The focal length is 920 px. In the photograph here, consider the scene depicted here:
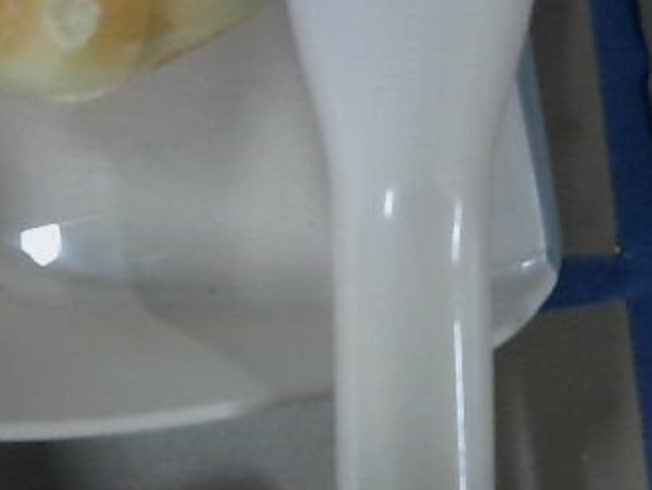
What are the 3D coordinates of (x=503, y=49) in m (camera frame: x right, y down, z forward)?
(0.024, -0.027, 0.128)

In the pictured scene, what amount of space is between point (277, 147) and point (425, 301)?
6.7 centimetres

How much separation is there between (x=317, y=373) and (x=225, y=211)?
37mm

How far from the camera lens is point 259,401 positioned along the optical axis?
18.4cm

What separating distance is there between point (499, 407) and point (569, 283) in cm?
3.0

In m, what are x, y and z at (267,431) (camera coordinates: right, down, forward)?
(-0.013, 0.039, 0.195)

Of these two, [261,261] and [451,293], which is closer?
[451,293]

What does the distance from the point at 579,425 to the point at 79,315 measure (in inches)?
4.14

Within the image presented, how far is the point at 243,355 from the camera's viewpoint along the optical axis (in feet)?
0.617

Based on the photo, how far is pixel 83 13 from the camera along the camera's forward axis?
0.502 feet

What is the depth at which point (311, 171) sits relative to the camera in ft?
0.596

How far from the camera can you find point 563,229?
0.180m

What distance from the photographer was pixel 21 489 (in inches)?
7.99

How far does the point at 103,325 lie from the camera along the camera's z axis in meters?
0.190

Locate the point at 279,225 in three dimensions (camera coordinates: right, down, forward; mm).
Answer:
(-9, -4, 184)

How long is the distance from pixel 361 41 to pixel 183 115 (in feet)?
0.208

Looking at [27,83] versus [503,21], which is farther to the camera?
[27,83]

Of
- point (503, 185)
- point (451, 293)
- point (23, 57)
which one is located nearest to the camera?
point (451, 293)

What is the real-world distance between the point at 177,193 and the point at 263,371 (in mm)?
39

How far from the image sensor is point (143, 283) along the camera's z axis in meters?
0.188

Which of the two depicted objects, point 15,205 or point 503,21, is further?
point 15,205

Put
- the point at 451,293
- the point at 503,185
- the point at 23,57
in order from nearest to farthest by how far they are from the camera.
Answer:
the point at 451,293 → the point at 23,57 → the point at 503,185

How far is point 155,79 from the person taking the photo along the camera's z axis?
0.178 m
